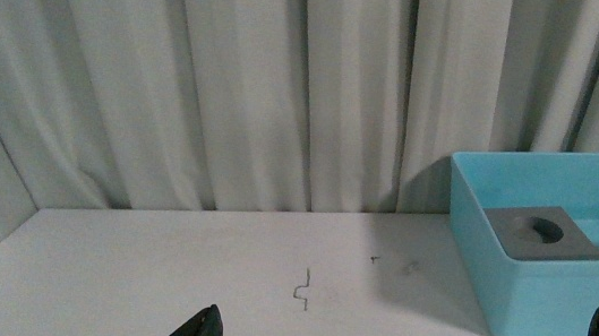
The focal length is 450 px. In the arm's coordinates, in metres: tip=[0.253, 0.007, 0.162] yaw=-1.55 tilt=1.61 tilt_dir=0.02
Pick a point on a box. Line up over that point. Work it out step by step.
Box: at (530, 300)
Going straight down, the gripper lands: below the image
Error right in the image ≈ 0.156 m
Error up in the image ≈ 0.246 m
Image right, in the arm's axes = (cos(yaw), sin(yaw)) = (cos(-1.55), sin(-1.55)) = (0.021, -1.000)
Image up, in the arm's axes = (-sin(yaw), cos(yaw)) = (1.000, 0.021)
Move = error right · image right + error up · image up = 0.156 · (0.021, -1.000) + 0.246 · (1.000, 0.021) = (0.249, -0.151) m
Goal = tip + move = (0.253, 0.007) + (0.249, -0.151) = (0.502, -0.144) m
Length of the move = √(0.249² + (-0.151)²) = 0.291 m
Already lined up (within 0.02 m)? 0.291 ≥ 0.02, so no
